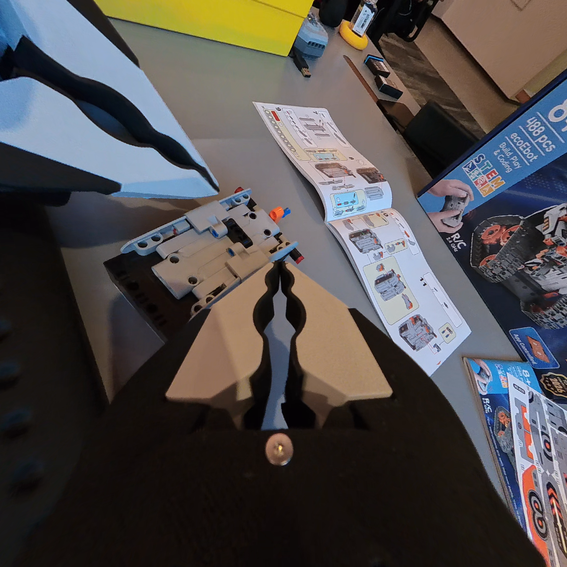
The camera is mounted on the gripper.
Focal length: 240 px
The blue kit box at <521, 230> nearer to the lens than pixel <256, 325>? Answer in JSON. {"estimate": false}
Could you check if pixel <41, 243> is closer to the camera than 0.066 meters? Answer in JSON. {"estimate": false}
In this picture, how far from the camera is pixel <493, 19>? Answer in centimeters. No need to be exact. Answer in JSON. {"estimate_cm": 472}
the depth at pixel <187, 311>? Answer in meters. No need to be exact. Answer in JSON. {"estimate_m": 0.13}
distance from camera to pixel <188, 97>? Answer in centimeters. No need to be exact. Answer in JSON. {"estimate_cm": 25}
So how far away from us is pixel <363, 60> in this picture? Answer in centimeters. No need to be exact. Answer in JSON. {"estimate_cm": 51}
